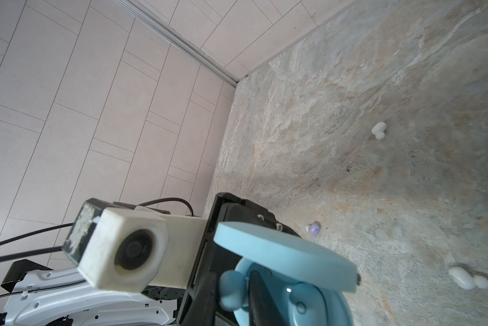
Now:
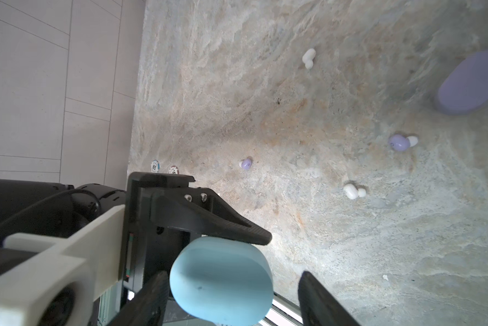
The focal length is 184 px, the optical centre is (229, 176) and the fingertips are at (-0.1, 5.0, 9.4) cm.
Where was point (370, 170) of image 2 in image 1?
out of view
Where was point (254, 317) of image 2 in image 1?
out of view
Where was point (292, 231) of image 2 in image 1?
[377, 321]
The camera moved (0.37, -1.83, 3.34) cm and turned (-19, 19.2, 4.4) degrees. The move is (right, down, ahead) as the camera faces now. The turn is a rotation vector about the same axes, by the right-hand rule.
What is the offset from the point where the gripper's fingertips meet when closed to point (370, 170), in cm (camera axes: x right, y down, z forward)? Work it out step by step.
Match in image 1: out of view, so can't triangulate
Depth ≈ 26.3 cm
Right of the camera = (x - centre x) × depth / focal length = (370 - 229) × 26.3 / 184 = 20.2 cm
Down from the camera = (y - centre y) × depth / focal length = (170 - 176) × 26.3 / 184 = -0.9 cm
From the fingertips = (right, down, depth) - fingertips = (20.2, -0.9, 26.3) - (-0.1, 5.0, 9.4) = (20.3, -5.9, 16.9) cm
Between the fingers? no
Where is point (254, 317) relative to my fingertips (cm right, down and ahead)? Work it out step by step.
Match in image 1: out of view, so can't triangulate
Depth ≈ 10.5 cm
Right of the camera ≈ 1.5 cm
Down from the camera ≈ 7.4 cm
From the fingertips = (right, down, depth) - fingertips = (1.5, 7.4, 10.5) - (-0.1, 5.0, 9.4) = (1.6, 2.4, 1.1) cm
Between the fingers? no
